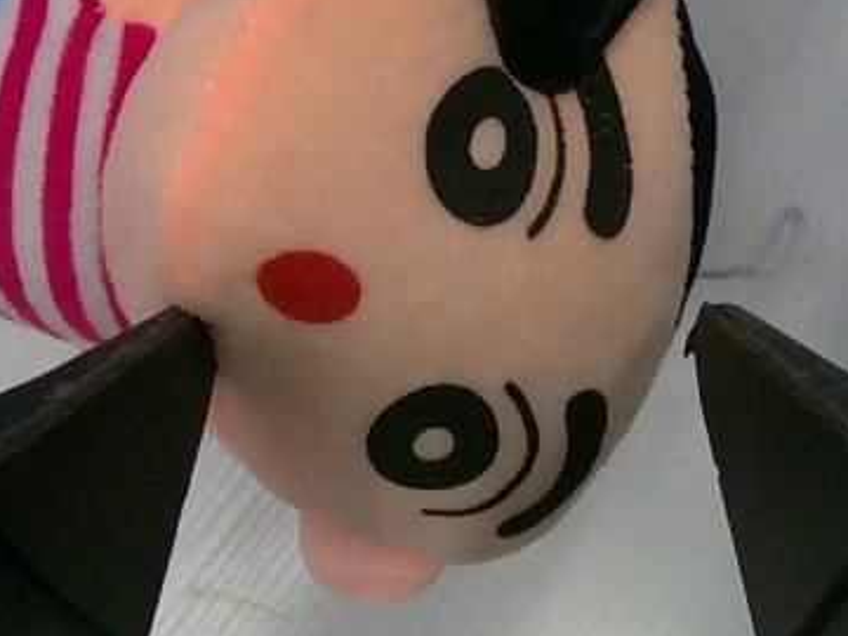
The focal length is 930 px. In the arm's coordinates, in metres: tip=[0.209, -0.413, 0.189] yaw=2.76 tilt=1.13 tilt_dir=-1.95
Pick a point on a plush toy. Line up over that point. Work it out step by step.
Plush toy: pixel (144, 111)
Spot straight below the gripper: (452, 321)
Gap right in the picture ≈ -0.042 m
Gap up in the picture ≈ 0.026 m
Picture right, in the arm's axes = (cos(yaw), sin(yaw)) = (cos(2.76), sin(2.76)) = (-0.928, 0.372)
Picture up, in the arm's axes = (-sin(yaw), cos(yaw)) = (-0.372, -0.928)
Move = gap right * picture right + gap up * picture up = -0.042 * (-0.928, 0.372) + 0.026 * (-0.372, -0.928) = (0.029, -0.040) m
New position = tip + move = (0.209, -0.413) + (0.029, -0.040) = (0.238, -0.453) m
Distance to move = sqrt(0.029^2 + (-0.040)^2) = 0.049 m
Already lined up (within 0.02 m)? 0.049 >= 0.02, so no
